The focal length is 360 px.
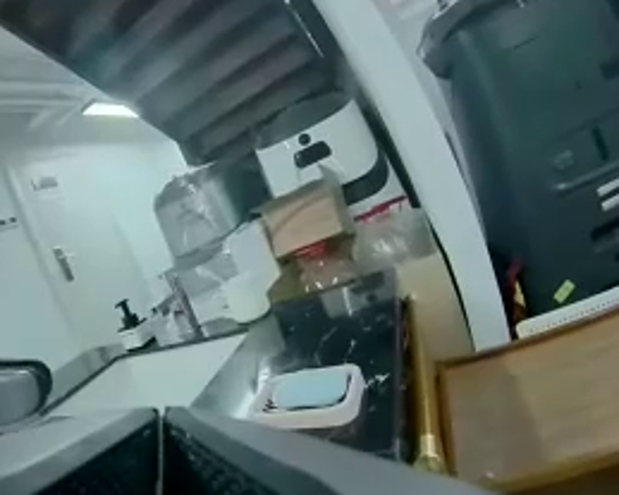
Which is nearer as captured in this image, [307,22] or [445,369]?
[445,369]

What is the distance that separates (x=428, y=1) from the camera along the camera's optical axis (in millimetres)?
5603

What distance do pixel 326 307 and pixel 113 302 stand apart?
9.940 feet

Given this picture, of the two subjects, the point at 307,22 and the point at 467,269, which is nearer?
the point at 467,269

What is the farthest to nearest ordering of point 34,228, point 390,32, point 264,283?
point 34,228 > point 264,283 > point 390,32

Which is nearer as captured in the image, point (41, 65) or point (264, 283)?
point (264, 283)

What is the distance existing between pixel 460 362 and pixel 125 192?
12.885 feet

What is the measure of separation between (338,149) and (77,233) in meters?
2.660

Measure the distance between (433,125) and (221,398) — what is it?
0.741 metres

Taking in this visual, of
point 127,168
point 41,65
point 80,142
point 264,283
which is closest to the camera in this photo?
point 264,283

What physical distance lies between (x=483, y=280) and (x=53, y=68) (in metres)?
3.141

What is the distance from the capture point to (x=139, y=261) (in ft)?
11.749

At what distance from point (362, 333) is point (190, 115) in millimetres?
2459

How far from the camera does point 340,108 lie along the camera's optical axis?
160.8 cm

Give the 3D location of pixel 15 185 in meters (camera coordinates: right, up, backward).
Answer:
(-2.490, 0.554, -2.387)

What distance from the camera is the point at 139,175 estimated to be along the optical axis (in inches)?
160.02

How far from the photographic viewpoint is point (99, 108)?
2984mm

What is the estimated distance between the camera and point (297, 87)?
8.391ft

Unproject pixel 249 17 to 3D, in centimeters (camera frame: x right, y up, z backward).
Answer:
(-27.1, 136.5, -193.7)

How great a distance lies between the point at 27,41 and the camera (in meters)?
1.483

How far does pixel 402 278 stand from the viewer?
98.0 centimetres

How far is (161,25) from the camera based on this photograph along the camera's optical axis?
5.844 ft

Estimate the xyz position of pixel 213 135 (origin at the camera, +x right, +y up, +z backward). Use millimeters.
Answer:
(-732, 918, -2784)
